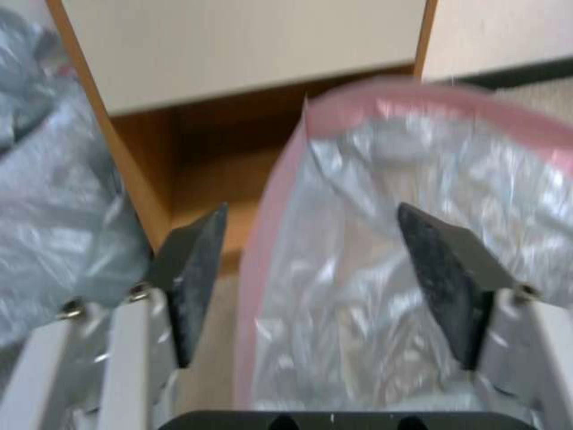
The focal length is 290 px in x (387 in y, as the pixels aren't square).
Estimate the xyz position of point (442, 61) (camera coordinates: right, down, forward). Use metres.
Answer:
(0.404, -0.293, 0.751)

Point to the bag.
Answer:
[370, 197]

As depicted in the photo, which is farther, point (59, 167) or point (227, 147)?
point (227, 147)

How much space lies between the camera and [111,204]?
0.431m

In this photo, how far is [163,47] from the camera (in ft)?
0.956

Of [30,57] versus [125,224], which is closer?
[125,224]

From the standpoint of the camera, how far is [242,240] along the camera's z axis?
48.2cm

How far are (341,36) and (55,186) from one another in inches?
15.53

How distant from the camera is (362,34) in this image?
320 millimetres

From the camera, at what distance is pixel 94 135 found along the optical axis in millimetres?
413

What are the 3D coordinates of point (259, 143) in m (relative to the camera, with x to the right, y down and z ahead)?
(-0.057, -0.111, 0.619)

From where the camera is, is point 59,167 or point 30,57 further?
point 30,57

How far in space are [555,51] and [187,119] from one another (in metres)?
0.991

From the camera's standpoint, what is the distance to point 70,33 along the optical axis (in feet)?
0.886

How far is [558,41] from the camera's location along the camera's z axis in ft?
2.575

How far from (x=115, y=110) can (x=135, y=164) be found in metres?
0.072

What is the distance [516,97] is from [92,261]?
40.66 inches

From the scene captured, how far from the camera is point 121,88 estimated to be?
306 mm
